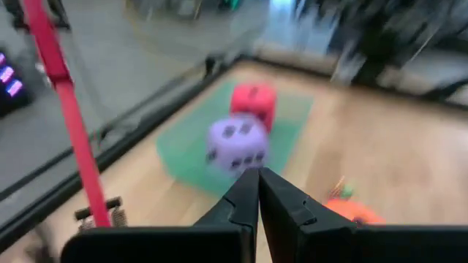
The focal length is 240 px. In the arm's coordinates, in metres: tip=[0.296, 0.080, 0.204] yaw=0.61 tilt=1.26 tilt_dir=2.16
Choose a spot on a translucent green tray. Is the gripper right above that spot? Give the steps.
Translucent green tray: pixel (180, 146)
Going straight down, the gripper lands: below the picture
Error right in the picture ≈ -0.101 m
Error up in the picture ≈ 0.256 m
Picture right, in the arm's axes = (cos(yaw), sin(yaw)) = (cos(0.61), sin(0.61)) = (0.820, 0.573)
Picture up, in the arm's axes = (-sin(yaw), cos(yaw)) = (-0.573, 0.820)
Move = error right · picture right + error up · picture up = -0.101 · (0.820, 0.573) + 0.256 · (-0.573, 0.820) = (-0.230, 0.152) m
Goal = tip + move = (0.296, 0.080) + (-0.230, 0.152) = (0.066, 0.232) m
Distance to move = √((-0.230)² + 0.152²) = 0.276 m
Lined up (within 0.02 m)? 0.276 ≥ 0.02, so no
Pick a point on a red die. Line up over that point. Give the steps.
Red die: pixel (254, 97)
Going straight down, the gripper lands: below the picture
Error right in the picture ≈ 0.028 m
Error up in the picture ≈ 0.299 m
Picture right, in the arm's axes = (cos(yaw), sin(yaw)) = (cos(0.61), sin(0.61)) = (0.820, 0.573)
Picture up, in the arm's axes = (-sin(yaw), cos(yaw)) = (-0.573, 0.820)
Move = error right · picture right + error up · picture up = 0.028 · (0.820, 0.573) + 0.299 · (-0.573, 0.820) = (-0.148, 0.261) m
Goal = tip + move = (0.296, 0.080) + (-0.148, 0.261) = (0.148, 0.341) m
Distance to move = √((-0.148)² + 0.261²) = 0.300 m
Lined up already (within 0.02 m)? 0.300 ≥ 0.02, so no
